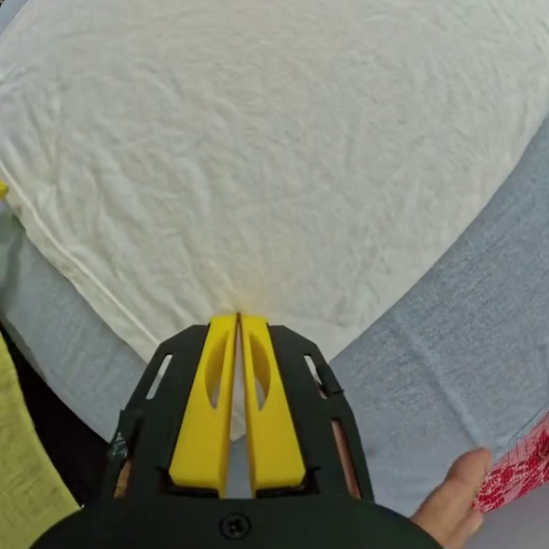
Operator: In this picture, how far from the camera is the spot at (186, 148) in cm? No need to be exact.
Robot: 20
Operator: How much distance separates the camera from the spot at (61, 272) in cm? No need to be exact.
Robot: 23
Operator: Give me the range from the camera to the spot at (216, 275). I need it in cm. No need to be exact.
Robot: 22
Operator: What depth does the camera see the spot at (412, 234) at in cm? No need to be exact.
Robot: 20
Operator: how far the spot at (418, 478) from the spot at (61, 272)
I need it in cm. No need to be exact.
Robot: 51
